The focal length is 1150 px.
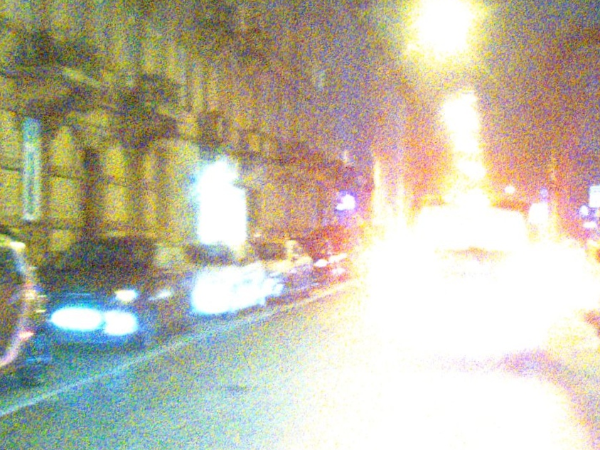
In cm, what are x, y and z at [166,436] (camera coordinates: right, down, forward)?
(-101, 154, 886)

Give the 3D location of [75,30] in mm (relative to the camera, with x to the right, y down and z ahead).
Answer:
(-5084, -4218, 26823)

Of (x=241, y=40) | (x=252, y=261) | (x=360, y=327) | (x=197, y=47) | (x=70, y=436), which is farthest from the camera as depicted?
(x=241, y=40)

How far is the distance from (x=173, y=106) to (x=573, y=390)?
2492 centimetres

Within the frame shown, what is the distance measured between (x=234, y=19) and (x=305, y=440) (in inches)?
1250

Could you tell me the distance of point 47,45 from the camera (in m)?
23.1

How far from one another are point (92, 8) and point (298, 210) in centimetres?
2888

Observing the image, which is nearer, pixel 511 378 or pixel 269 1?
pixel 511 378

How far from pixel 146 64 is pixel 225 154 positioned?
450 centimetres

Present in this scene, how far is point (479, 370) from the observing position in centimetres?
1301

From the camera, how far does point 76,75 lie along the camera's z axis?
23.5 meters

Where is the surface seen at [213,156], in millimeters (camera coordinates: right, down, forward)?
(-2573, -1950, 35026)

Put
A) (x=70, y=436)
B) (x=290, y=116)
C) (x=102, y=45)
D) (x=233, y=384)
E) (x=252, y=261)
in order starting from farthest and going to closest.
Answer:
1. (x=290, y=116)
2. (x=102, y=45)
3. (x=252, y=261)
4. (x=233, y=384)
5. (x=70, y=436)

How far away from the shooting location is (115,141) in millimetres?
28882

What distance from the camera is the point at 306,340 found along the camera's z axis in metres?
16.4

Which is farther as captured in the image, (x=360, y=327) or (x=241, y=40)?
(x=241, y=40)

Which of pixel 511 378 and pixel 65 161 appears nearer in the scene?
pixel 511 378

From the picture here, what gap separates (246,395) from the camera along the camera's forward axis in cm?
1087

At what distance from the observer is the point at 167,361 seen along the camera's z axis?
45.7 feet

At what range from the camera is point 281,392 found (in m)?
11.2

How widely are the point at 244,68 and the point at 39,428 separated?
34.3 metres

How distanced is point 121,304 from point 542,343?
5673 millimetres

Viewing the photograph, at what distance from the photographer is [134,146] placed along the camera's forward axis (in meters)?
31.2
